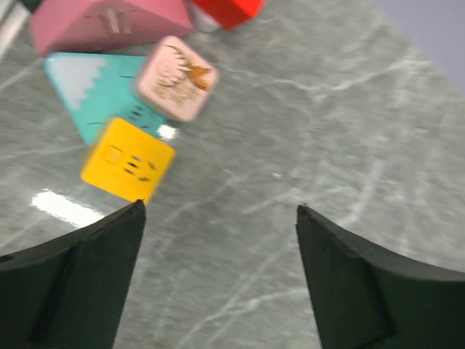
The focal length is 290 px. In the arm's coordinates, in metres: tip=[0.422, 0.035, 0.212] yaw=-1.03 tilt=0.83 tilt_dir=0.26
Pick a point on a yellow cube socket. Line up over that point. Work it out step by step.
Yellow cube socket: at (127, 160)
Where the gripper would land: (179, 175)
Offset right in the image ~ -0.053 m
Offset up in the image ~ 0.022 m
Image right, in the arm's axes = (cos(yaw), sin(yaw)) = (cos(-1.03), sin(-1.03)) = (0.515, -0.857)
Image up, in the arm's axes = (-sin(yaw), cos(yaw)) = (0.857, 0.515)
Move = offset right * image right + offset up * image up = -0.053 * (0.515, -0.857) + 0.022 * (0.857, 0.515) = (-0.008, 0.057) m
New position = tip + move = (0.422, 0.035) + (-0.008, 0.057) = (0.414, 0.092) m
Distance to move = sqrt((-0.008)**2 + 0.057**2) = 0.058 m
Lined up before the move (within 0.02 m)? 0.058 >= 0.02, so no
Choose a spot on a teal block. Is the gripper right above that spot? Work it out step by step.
Teal block: at (87, 90)
Where the gripper would land: (179, 175)
Offset right in the image ~ -0.090 m
Offset up in the image ~ 0.085 m
Image right, in the arm's axes = (cos(yaw), sin(yaw)) = (cos(-1.03), sin(-1.03)) = (0.515, -0.857)
Image up, in the arm's axes = (-sin(yaw), cos(yaw)) = (0.857, 0.515)
Move = offset right * image right + offset up * image up = -0.090 * (0.515, -0.857) + 0.085 * (0.857, 0.515) = (0.026, 0.121) m
New position = tip + move = (0.422, 0.035) + (0.026, 0.121) = (0.448, 0.156) m
Distance to move = sqrt(0.026**2 + 0.121**2) = 0.124 m
Lined up (within 0.02 m)? 0.124 >= 0.02, so no
